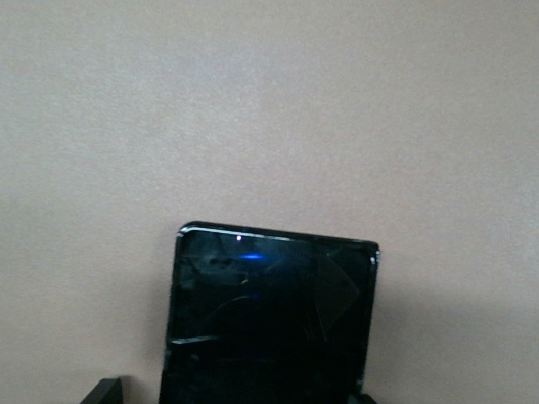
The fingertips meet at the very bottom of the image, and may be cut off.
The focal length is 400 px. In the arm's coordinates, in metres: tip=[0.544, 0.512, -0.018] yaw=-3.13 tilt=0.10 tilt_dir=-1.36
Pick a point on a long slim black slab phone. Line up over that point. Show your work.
Long slim black slab phone: pixel (266, 358)
Going straight down, the gripper lands at: (242, 391)
Gap right in the image: about 0.010 m
Gap up in the image: about 0.022 m
Image right, in the arm's axes = (cos(yaw), sin(yaw)) = (cos(-3.13), sin(-3.13)) = (-1.000, -0.012)
Image up, in the arm's axes = (-sin(yaw), cos(yaw)) = (0.012, -1.000)
Move = gap right * image right + gap up * image up = 0.010 * (-1.000, -0.012) + 0.022 * (0.012, -1.000) = (-0.010, -0.022) m
New position = tip + move = (0.544, 0.512) + (-0.010, -0.022) = (0.534, 0.490) m
Length of the move = sqrt((-0.010)^2 + (-0.022)^2) = 0.024 m
Lined up to begin with (within 0.02 m)? 0.024 >= 0.02, so no
